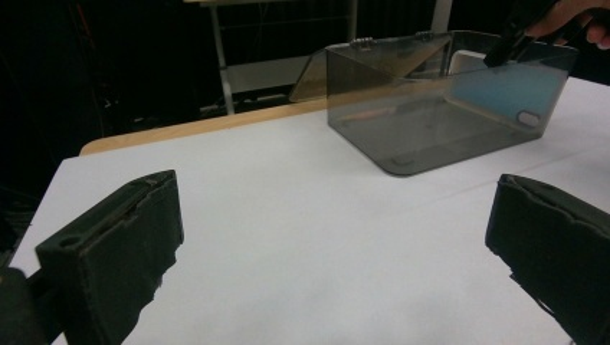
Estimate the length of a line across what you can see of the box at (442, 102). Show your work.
Real size ≈ 25.6 cm
Opposite edges: (329, 108), (559, 97)
Size in the image = √((559 - 329)² + (108 - 97)²) = 230 px
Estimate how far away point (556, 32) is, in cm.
32.8
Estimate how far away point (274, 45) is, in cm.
181.2
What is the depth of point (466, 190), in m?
0.29
